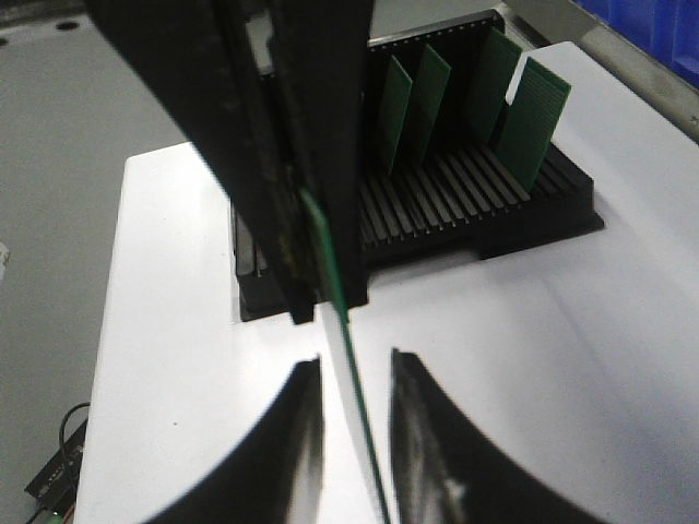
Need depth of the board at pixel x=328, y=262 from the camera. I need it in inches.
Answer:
4.1
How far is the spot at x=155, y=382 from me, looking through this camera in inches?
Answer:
14.1
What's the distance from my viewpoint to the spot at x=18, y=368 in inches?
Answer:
53.9
